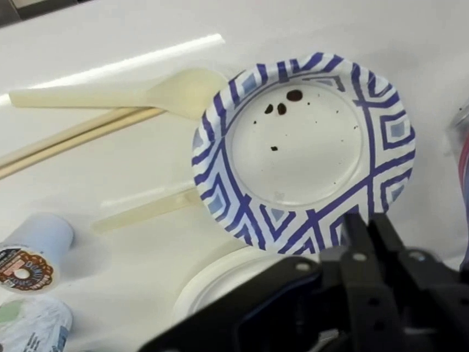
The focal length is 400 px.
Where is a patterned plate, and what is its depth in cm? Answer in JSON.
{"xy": [302, 143], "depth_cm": 29.9}
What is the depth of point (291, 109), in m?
0.284
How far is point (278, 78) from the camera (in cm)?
24.7
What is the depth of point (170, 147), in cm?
29.2
